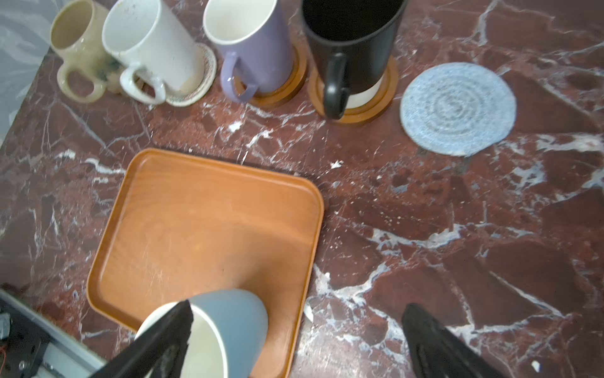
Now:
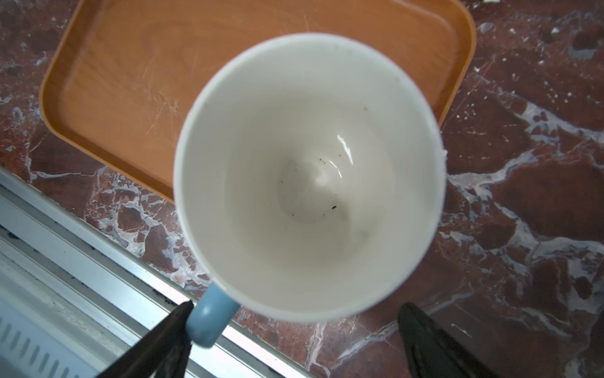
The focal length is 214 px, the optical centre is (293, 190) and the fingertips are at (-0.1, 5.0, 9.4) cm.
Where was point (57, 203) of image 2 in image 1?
[96, 353]
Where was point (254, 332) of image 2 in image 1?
out of view
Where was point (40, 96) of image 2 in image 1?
[86, 285]
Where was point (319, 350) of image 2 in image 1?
out of view
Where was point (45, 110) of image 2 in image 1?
[89, 293]
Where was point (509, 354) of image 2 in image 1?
out of view
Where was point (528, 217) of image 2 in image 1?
[394, 314]
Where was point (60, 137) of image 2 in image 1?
[96, 310]
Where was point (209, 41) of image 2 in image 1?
[177, 228]
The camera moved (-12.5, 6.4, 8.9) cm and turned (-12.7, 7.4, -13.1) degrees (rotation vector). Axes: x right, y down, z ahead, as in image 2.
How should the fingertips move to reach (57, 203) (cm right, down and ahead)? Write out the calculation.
Same point in image 1: (96, 353)
Lens distortion: small, but non-square pixels can throw off triangulation
Estimated depth ≈ 19.3 cm
Right of the camera ≈ -21.5 cm
Down from the camera ≈ 1.1 cm
Offset = (right, down, depth) - fingertips = (-21.5, 1.1, 19.3) - (-0.1, 5.0, 9.4) = (-21.4, -3.9, 9.9) cm
Is that point where the fingertips would close? no
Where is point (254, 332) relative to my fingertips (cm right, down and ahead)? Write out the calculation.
Same point in image 1: out of view, so can't triangulate
Estimated depth ≈ 17.1 cm
Right of the camera ≈ -3.1 cm
Down from the camera ≈ 10.6 cm
Offset = (right, down, depth) - fingertips = (-3.1, 10.6, 17.1) - (-0.1, 5.0, 9.4) = (-3.0, 5.6, 7.7) cm
Is that point where the fingertips would close? no
